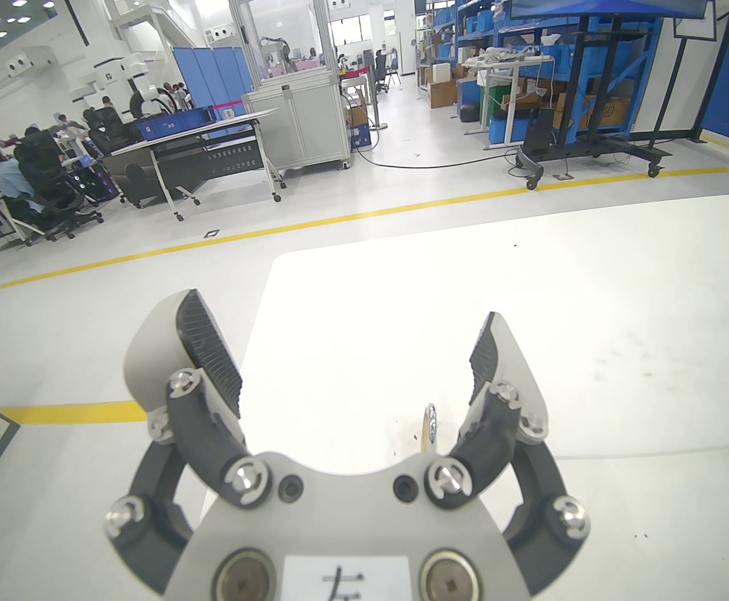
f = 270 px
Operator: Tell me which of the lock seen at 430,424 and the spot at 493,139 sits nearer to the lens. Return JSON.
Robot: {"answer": "lock seen at 430,424"}
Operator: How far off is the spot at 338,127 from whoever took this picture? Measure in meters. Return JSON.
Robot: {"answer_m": 2.860}
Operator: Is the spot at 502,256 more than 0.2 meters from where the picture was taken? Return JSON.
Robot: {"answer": true}
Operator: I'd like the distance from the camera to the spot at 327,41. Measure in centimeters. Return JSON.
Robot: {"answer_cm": 243.2}
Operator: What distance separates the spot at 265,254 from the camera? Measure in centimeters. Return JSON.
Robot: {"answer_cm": 198.6}
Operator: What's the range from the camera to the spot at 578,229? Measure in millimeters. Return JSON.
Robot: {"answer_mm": 440}
